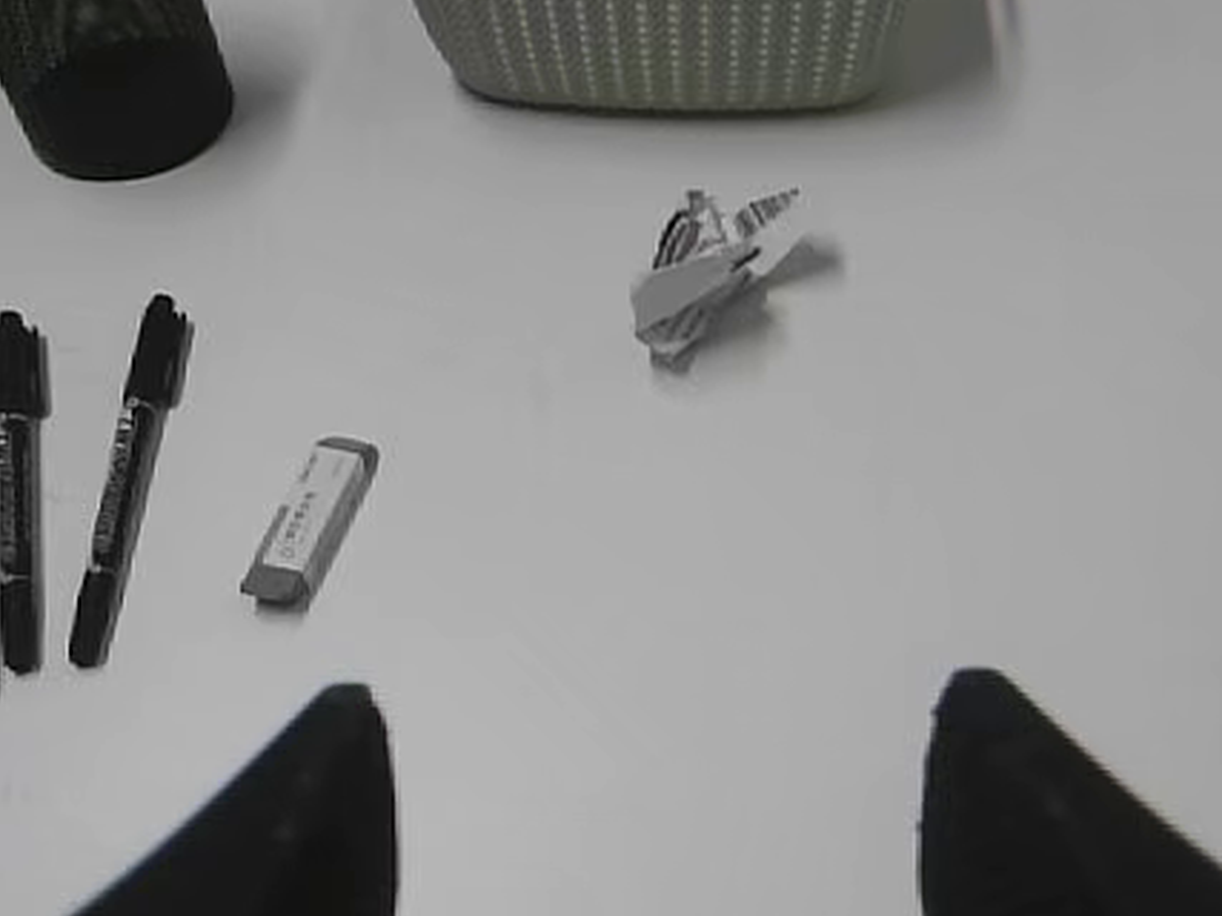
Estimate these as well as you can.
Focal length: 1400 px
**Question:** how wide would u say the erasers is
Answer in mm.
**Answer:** 21 mm

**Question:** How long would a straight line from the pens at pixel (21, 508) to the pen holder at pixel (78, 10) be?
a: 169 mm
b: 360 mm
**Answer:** a

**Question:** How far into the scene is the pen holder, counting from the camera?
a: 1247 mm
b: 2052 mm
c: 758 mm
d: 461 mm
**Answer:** d

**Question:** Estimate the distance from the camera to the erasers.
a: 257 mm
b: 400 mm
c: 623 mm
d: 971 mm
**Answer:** b

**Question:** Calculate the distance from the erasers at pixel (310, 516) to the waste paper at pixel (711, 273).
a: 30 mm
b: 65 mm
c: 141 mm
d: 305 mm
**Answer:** c

